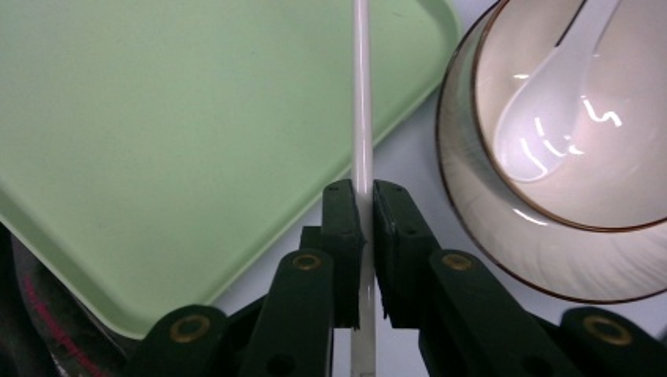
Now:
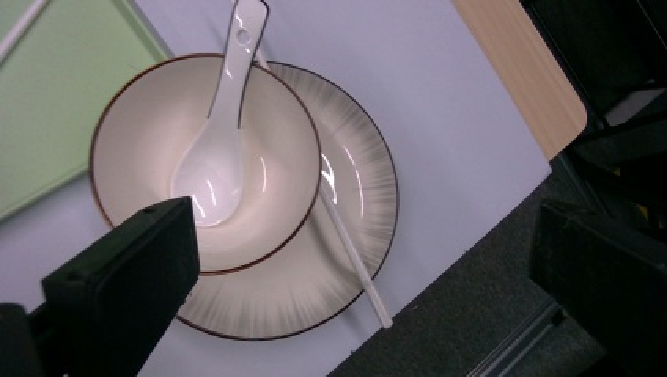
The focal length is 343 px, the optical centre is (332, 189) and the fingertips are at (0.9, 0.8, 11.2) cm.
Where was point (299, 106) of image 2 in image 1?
out of view
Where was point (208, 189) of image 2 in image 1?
[535, 135]
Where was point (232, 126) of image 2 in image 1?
[586, 51]
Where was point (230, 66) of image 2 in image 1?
out of view
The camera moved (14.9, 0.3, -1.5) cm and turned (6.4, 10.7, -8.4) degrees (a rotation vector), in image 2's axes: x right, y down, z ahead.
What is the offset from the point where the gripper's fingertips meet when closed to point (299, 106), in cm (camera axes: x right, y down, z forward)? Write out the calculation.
Match in image 1: out of view, so can't triangulate
Estimated depth ≈ 18.7 cm
Right of the camera = (x - centre x) · depth / focal length = (299 - 332) · 18.7 / 343 = -1.8 cm
Down from the camera = (y - centre y) · depth / focal length = (106 - 189) · 18.7 / 343 = -4.5 cm
From the fingertips = (right, down, depth) - fingertips = (-1.8, -4.5, 18.7) - (0.9, 0.8, 11.2) = (-2.7, -5.3, 7.5) cm
Between the fingers? no
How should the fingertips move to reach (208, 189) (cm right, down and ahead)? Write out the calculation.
Match in image 1: (535, 135)
Lens distortion: small
Corrected for the turn = (535, 135) rotated by (-6.4, -10.7, 8.4) degrees = (458, 200)
Parallax in x = 458 - 208 = 250 px
Pixels from centre = 458 - 332 = 126 px
Depth = (focal length · move right - pixels from centre · move ahead) / parallax = (343 · 14.9 - 126 · (-1.5)) / 250 = (5110.7 - (-189)) / 250 = 5299.7 / 250 = 21.2 cm
Right of the camera = (x - centre x) · depth / focal length = (208 - 332) · 21.2 / 343 = -7.7 cm
Down from the camera = (y - centre y) · depth / focal length = (189 - 189) · 21.2 / 343 = 0.0 cm
From the fingertips = (right, down, depth) - fingertips = (-7.7, 0.0, 21.2) - (0.9, 0.8, 11.2) = (-8.6, -0.8, 10.0) cm
Between the fingers? no
